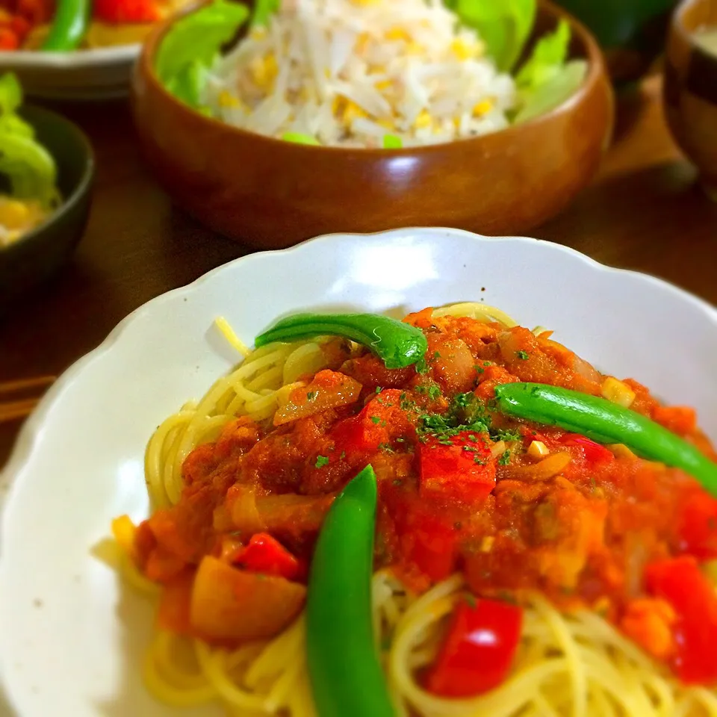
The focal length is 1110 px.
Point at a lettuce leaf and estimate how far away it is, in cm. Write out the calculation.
Location: (548, 75)
Edges: (525, 121), (569, 25)
Size in pixels = √((569 − 525)² + (121 − 25)²) = 106 px
Physical size ≈ 4.7 cm
Depth = focal length × physical size / size in pixels = 1110 × 4.7 / 106 = 49.2 cm
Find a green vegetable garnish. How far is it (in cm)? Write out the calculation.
Location: (358, 330)
Edges: (258, 336), (426, 343)
Size in pixels = √((426 − 258)² + (343 − 336)²) = 168 px
Physical size ≈ 5.4 cm
Depth = focal length × physical size / size in pixels = 1110 × 5.4 / 168 = 35.7 cm
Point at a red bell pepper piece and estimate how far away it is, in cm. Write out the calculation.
Location: (476, 649)
Edges: (442, 696), (509, 604)
Size in pixels = √((509 − 442)² + (696 − 604)²) = 114 px
Physical size ≈ 3.1 cm
Depth = focal length × physical size / size in pixels = 1110 × 3.1 / 114 = 30.2 cm
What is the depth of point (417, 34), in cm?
49.5
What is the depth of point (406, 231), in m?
0.369
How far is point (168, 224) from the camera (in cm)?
34.9
